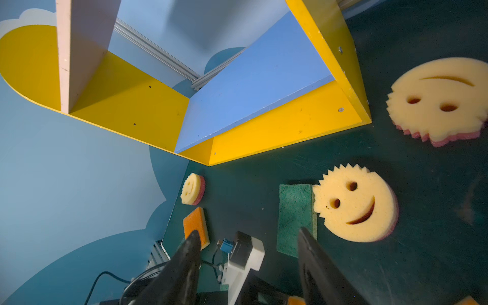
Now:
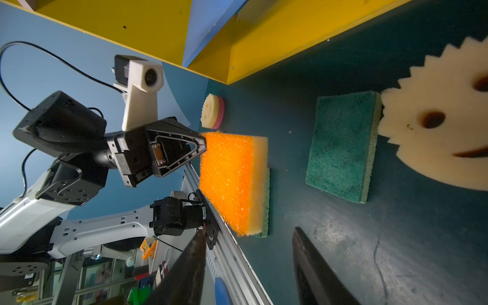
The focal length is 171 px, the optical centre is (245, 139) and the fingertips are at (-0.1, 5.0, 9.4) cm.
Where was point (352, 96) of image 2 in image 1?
[299, 186]
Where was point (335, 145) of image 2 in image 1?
[293, 219]
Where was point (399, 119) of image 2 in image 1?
[322, 202]
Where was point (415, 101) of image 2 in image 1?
[327, 193]
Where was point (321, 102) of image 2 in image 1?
[282, 188]
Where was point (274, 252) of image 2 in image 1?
out of view
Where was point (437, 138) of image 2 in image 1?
[339, 214]
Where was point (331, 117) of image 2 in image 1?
[289, 199]
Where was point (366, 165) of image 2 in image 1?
[312, 232]
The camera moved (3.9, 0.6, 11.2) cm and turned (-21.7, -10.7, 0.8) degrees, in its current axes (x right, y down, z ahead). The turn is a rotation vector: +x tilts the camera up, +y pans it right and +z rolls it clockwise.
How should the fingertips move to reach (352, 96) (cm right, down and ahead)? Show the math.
Same point in image 1: (299, 186)
Lens distortion: small, but non-square pixels can throw off triangulation
Depth ~ 20.0 cm
Right of the camera ~ 12.5 cm
Down from the camera ~ -4.7 cm
Offset = (right, down, depth) - fingertips = (12.5, -4.7, 20.0) - (-0.1, 5.0, 9.4) = (12.6, -9.7, 10.6) cm
Between the fingers? no
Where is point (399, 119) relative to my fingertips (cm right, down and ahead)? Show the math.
Same point in image 1: (322, 202)
Lens distortion: small
With the camera's turn undone = (322, 202) rotated by (21.7, 10.7, -0.8) degrees = (358, 136)
Shift in x = 358 - 399 = -41 px
Pixels from centre = 358 - 245 = 113 px
Depth = (focal length * move right - pixels from centre * move ahead) / shift = (171 * 3.9 - 113 * 11.2) / (-41) = (666.9 - 1265.6) / (-41) = -598.7 / (-41) = 14.6 cm
Right of the camera = (x - centre x) * depth / focal length = (399 - 245) * 14.6 / 171 = 13.1 cm
Down from the camera = (y - centre y) * depth / focal length = (119 - 139) * 14.6 / 171 = -1.7 cm
Offset = (right, down, depth) - fingertips = (13.1, -1.7, 14.6) - (-0.1, 5.0, 9.4) = (13.2, -6.7, 5.2) cm
Between the fingers? no
